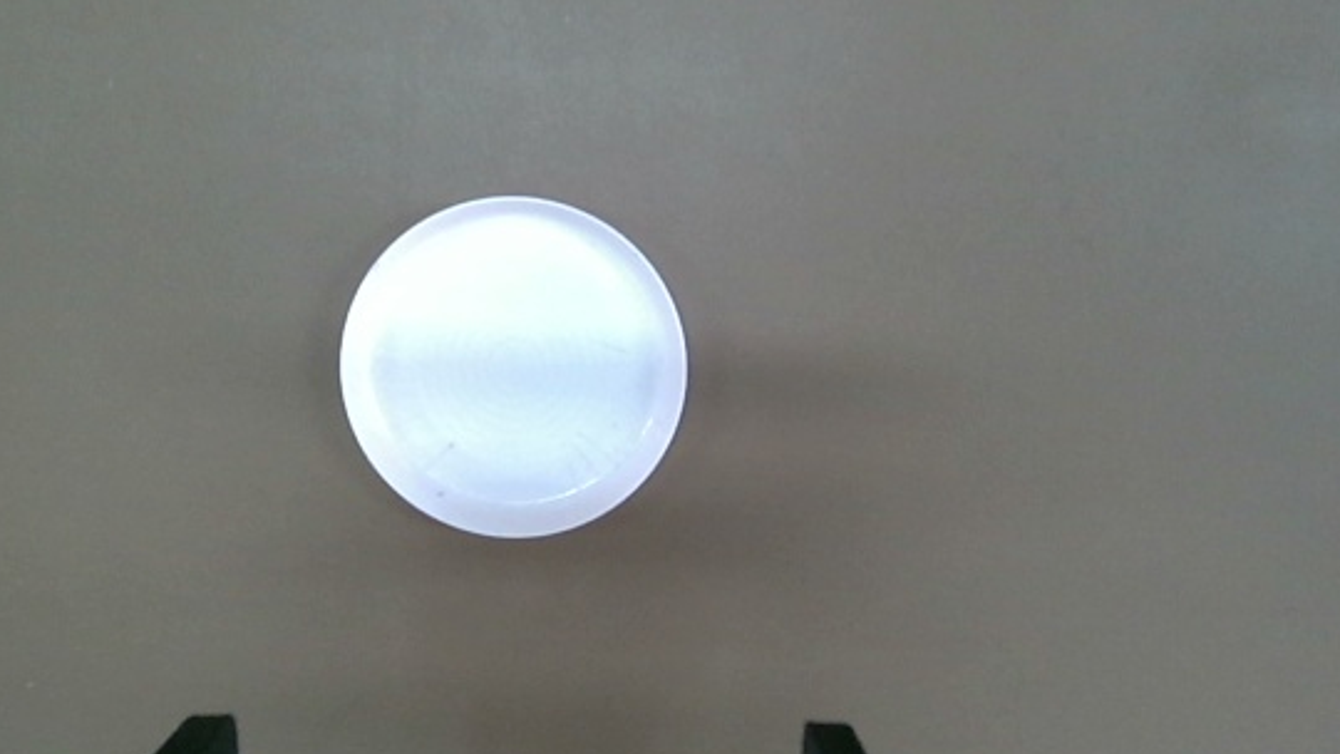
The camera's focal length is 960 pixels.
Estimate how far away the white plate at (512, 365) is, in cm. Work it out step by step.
True span: about 18.4 cm
Edges: (392, 245), (634, 487)
Span in pixels = sqrt((634 - 392)^2 + (487 - 245)^2) = 342 px
Distance = focal length * true span / span in pixels = 960 * 18.4 / 342 = 51.6 cm
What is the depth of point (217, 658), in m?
0.559
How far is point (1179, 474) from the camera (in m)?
0.550
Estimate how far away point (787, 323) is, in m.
0.530
